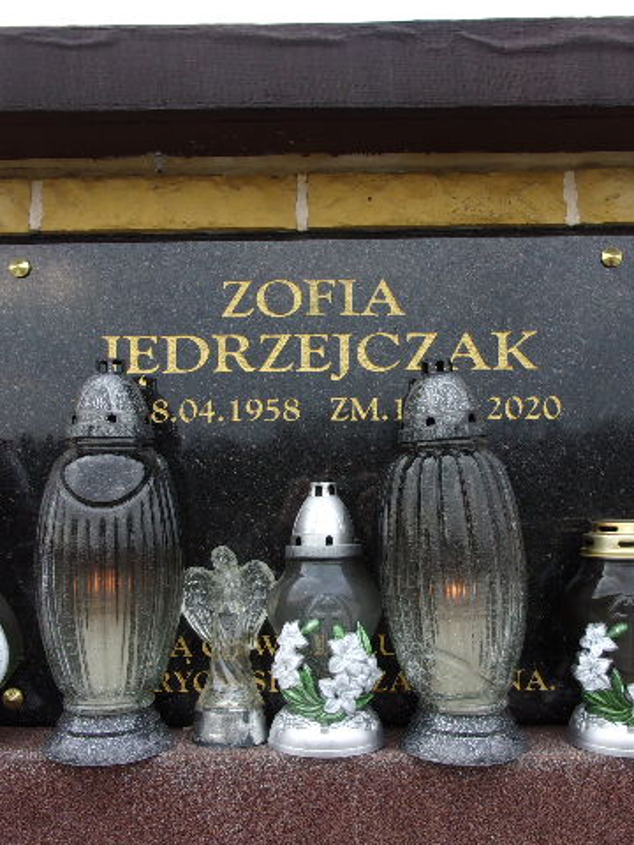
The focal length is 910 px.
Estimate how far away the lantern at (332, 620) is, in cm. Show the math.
Endpoints: (325, 482), (324, 758)
Actual size ≈ 24.6 cm
Size in pixels = √((325 − 324)² + (758 − 482)²) = 276 px
Depth = focal length × actual size ÷ size in pixels = 910 × 24.6 ÷ 276 = 81.1 cm
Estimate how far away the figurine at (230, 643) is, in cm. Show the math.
Endpoints: (227, 546), (216, 747)
Actual size ≈ 18.5 cm
Size in pixels = √((227 − 216)² + (747 − 546)²) = 201 px
Depth = focal length × actual size ÷ size in pixels = 910 × 18.5 ÷ 201 = 83.8 cm
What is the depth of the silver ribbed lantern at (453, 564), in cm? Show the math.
Endpoints: (448, 362), (448, 765)
Actual size ≈ 35.3 cm
Size in pixels = 765 − 362 = 403 px
Depth = focal length × actual size ÷ size in pixels = 910 × 35.3 ÷ 403 = 79.7 cm
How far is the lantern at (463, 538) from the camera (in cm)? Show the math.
Endpoints: (445, 360), (445, 765)
Actual size ≈ 35.4 cm
Size in pixels = 765 − 360 = 405 px
Depth = focal length × actual size ÷ size in pixels = 910 × 35.4 ÷ 405 = 79.5 cm
